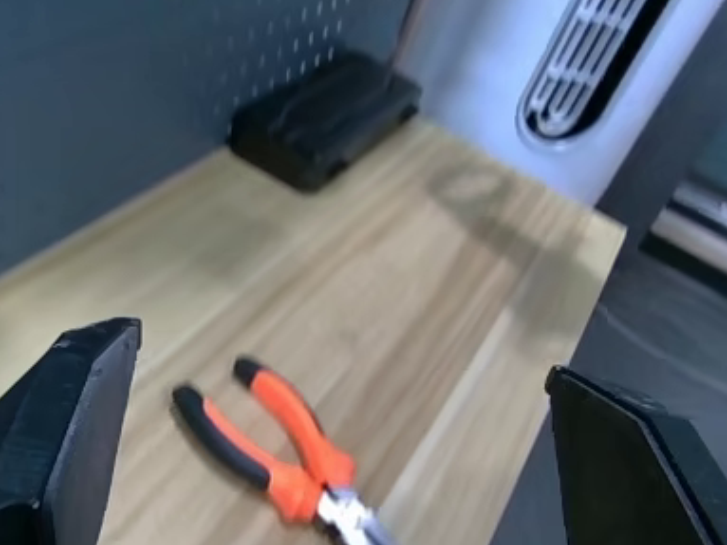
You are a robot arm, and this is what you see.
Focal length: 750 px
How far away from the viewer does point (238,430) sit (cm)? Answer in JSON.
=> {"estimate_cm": 37.6}
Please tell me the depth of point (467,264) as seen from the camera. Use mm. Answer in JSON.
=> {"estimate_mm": 558}
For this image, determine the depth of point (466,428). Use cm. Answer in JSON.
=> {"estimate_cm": 42.3}
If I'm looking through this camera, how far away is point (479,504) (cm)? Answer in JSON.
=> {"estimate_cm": 38.1}
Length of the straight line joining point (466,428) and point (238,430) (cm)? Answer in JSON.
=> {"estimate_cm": 13.1}
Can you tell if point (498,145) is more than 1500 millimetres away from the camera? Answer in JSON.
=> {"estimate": false}
